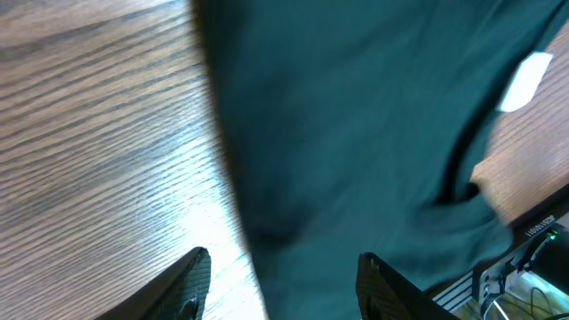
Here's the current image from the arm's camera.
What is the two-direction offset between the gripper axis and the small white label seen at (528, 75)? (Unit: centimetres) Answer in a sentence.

Move 21.4 centimeters right and 2.9 centimeters up.

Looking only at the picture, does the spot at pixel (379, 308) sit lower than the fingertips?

Yes.

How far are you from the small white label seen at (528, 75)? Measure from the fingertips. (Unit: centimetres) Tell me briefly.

My estimate: 28.8 centimeters.

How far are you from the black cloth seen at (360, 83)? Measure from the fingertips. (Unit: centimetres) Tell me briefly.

My estimate: 13.8 centimeters.

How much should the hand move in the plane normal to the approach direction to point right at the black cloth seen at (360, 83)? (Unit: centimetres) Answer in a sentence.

It's 5.0 centimeters right and 3.4 centimeters up.

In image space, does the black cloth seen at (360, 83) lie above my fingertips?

Yes.

